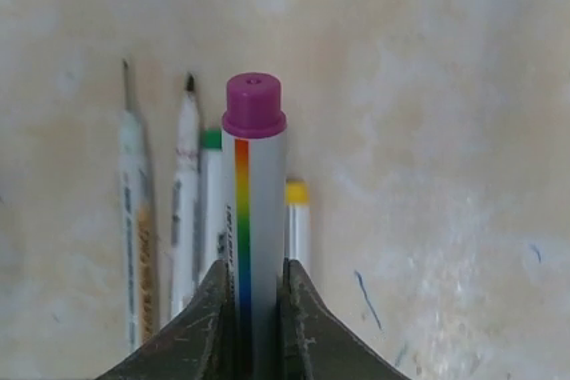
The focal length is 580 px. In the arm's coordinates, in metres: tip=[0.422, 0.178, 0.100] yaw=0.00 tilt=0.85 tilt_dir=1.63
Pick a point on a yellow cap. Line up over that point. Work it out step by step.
Yellow cap: pixel (299, 195)
Spot straight below the gripper: (280, 242)
Gap right in the picture ~ 0.008 m
Gap up in the picture ~ 0.018 m
Picture right, in the arm's axes = (cos(yaw), sin(yaw)) = (cos(0.00), sin(0.00)) = (1.000, 0.000)
Picture up, in the arm's axes = (-sin(yaw), cos(yaw)) = (0.000, 1.000)
Move = gap right * picture right + gap up * picture up = 0.008 * (1.000, 0.000) + 0.018 * (0.000, 1.000) = (0.008, 0.018) m
Goal = tip + move = (0.422, 0.178) + (0.008, 0.018) = (0.430, 0.196) m
Length of the move = sqrt(0.008**2 + 0.018**2) = 0.01970 m
Already lined up (within 0.02 m)? 0.01970 < 0.02, so yes
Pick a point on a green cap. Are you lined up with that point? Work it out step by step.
Green cap: pixel (208, 136)
Spot straight below the gripper: (280, 242)
Gap right in the picture ~ -0.026 m
Gap up in the picture ~ 0.040 m
Picture right, in the arm's axes = (cos(yaw), sin(yaw)) = (cos(0.00), sin(0.00)) = (1.000, 0.000)
Picture up, in the arm's axes = (-sin(yaw), cos(yaw)) = (0.000, 1.000)
Move = gap right * picture right + gap up * picture up = -0.026 * (1.000, 0.000) + 0.040 * (0.000, 1.000) = (-0.026, 0.040) m
Goal = tip + move = (0.422, 0.178) + (-0.026, 0.040) = (0.396, 0.218) m
Length of the move = sqrt((-0.026)**2 + 0.040**2) = 0.048 m
Lined up (within 0.02 m)? 0.048 >= 0.02, so no
